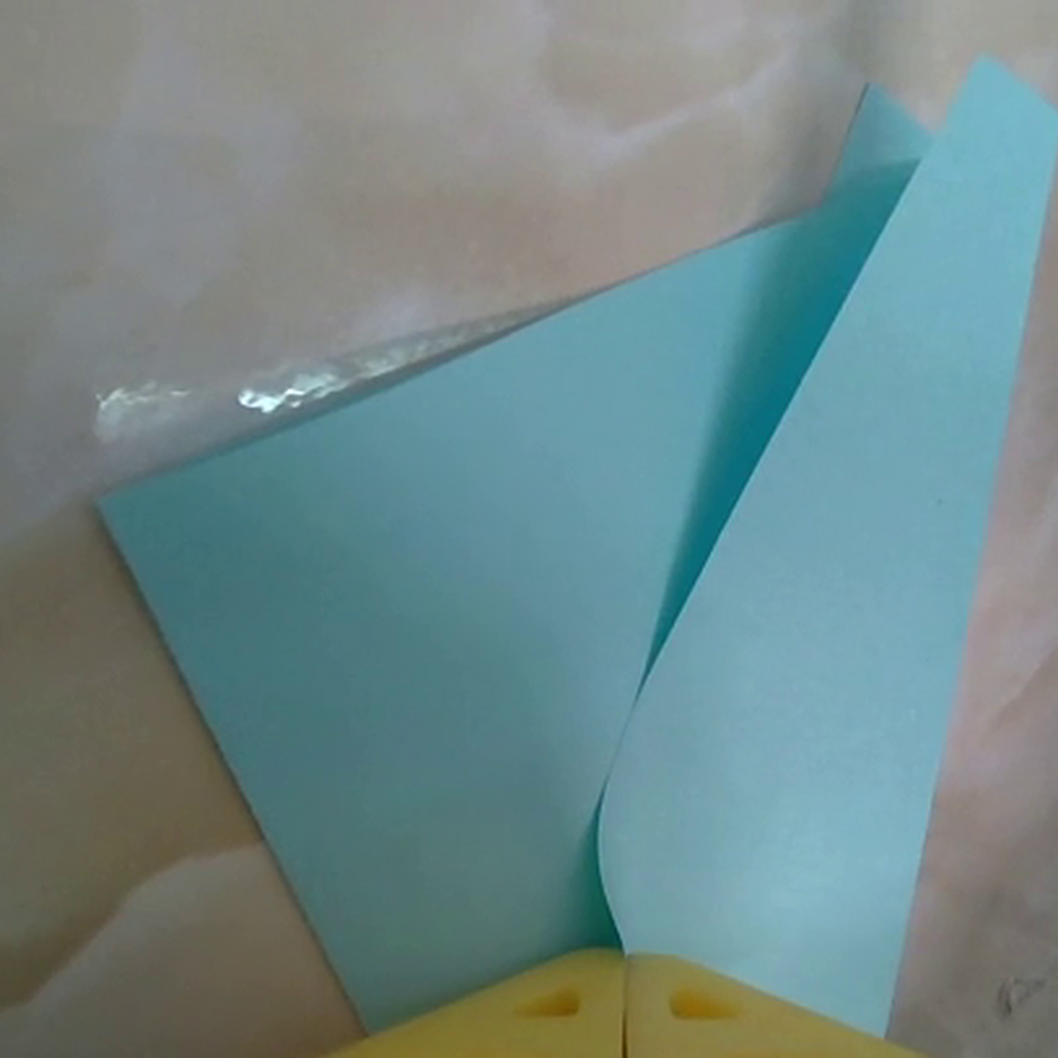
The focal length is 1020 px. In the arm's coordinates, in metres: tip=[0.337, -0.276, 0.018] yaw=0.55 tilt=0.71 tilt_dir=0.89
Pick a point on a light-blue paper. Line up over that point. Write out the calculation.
Light-blue paper: pixel (447, 628)
Spot straight below the gripper: (615, 995)
Gap right in the picture ≈ -0.016 m
Gap up in the picture ≈ 0.038 m
Picture right, in the arm's axes = (cos(yaw), sin(yaw)) = (cos(0.55), sin(0.55)) = (0.853, 0.523)
Picture up, in the arm's axes = (-sin(yaw), cos(yaw)) = (-0.523, 0.853)
Move = gap right × picture right + gap up × picture up = -0.016 × (0.853, 0.523) + 0.038 × (-0.523, 0.853) = (-0.034, 0.024) m
Target = tip + move = (0.337, -0.276) + (-0.034, 0.024) = (0.303, -0.252) m
Length of the move = √((-0.034)² + 0.024²) = 0.042 m
Lined up before the move (within 0.02 m)? 0.042 ≥ 0.02, so no
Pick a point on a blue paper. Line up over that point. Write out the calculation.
Blue paper: pixel (771, 789)
Spot straight below the gripper: (615, 995)
Gap right in the picture ≈ 0.018 m
Gap up in the picture ≈ 0.017 m
Picture right, in the arm's axes = (cos(yaw), sin(yaw)) = (cos(0.55), sin(0.55)) = (0.853, 0.523)
Picture up, in the arm's axes = (-sin(yaw), cos(yaw)) = (-0.523, 0.853)
Move = gap right × picture right + gap up × picture up = 0.018 × (0.853, 0.523) + 0.017 × (-0.523, 0.853) = (0.006, 0.024) m
Target = tip + move = (0.337, -0.276) + (0.006, 0.024) = (0.343, -0.252) m
Length of the move = √(0.006² + 0.024²) = 0.025 m
Lined up before the move (within 0.02 m)? 0.025 ≥ 0.02, so no
